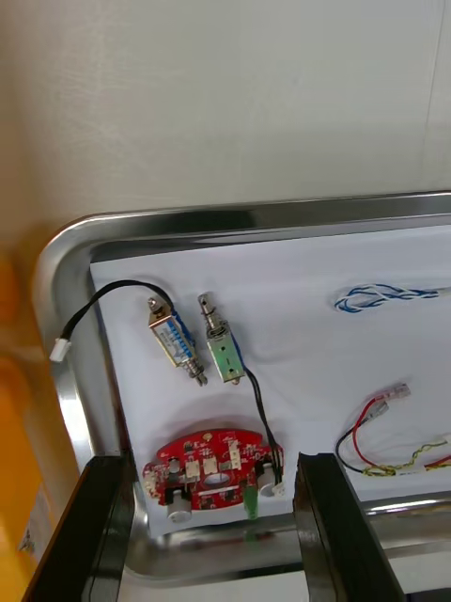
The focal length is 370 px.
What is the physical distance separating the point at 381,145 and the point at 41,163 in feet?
0.55

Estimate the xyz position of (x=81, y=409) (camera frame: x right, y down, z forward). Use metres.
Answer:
(-0.070, 0.060, 0.189)

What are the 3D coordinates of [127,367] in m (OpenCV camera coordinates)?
(-0.052, 0.044, 0.214)

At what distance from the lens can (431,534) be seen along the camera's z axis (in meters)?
0.27

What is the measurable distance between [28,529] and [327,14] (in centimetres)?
30.0

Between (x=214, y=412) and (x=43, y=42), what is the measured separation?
0.21 meters

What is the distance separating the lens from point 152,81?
0.16 m

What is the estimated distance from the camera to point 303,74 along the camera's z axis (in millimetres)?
170

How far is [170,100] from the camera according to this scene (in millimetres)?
168

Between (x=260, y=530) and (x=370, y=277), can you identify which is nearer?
(x=370, y=277)

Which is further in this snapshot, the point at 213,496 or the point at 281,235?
the point at 213,496

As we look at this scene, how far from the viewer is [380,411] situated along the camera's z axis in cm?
24.8

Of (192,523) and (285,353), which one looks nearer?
(285,353)

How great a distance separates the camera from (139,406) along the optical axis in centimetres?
22.5

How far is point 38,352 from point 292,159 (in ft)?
0.57

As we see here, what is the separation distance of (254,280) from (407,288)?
0.09 meters

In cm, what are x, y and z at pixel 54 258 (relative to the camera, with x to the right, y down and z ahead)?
(-7.0, -1.4, 15.9)

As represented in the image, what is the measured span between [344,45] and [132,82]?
0.10m

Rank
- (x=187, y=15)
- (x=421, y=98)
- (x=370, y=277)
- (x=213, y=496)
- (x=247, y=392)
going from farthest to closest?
(x=213, y=496) → (x=247, y=392) → (x=370, y=277) → (x=421, y=98) → (x=187, y=15)

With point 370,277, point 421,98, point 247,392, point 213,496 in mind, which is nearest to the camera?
point 421,98

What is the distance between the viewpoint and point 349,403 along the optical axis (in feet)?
0.80

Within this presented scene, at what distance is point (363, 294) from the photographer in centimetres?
21.4

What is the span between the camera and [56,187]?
176 millimetres
